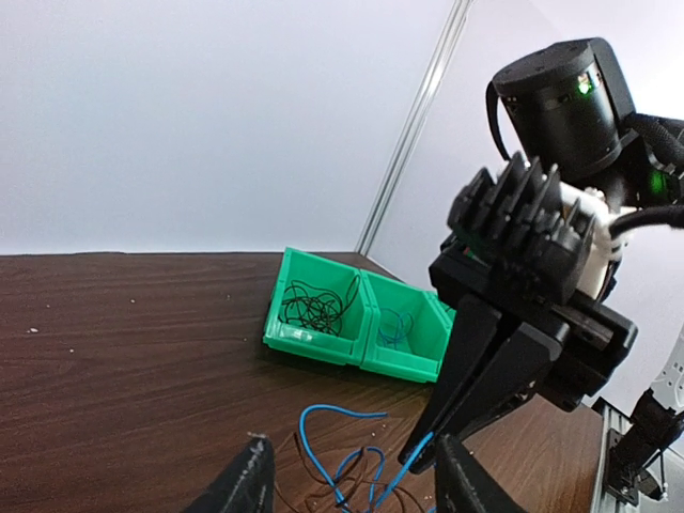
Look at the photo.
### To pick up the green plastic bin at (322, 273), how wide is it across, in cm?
Somewhere near 12.2 cm.

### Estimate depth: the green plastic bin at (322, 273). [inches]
Somewhere near 21.6 in.

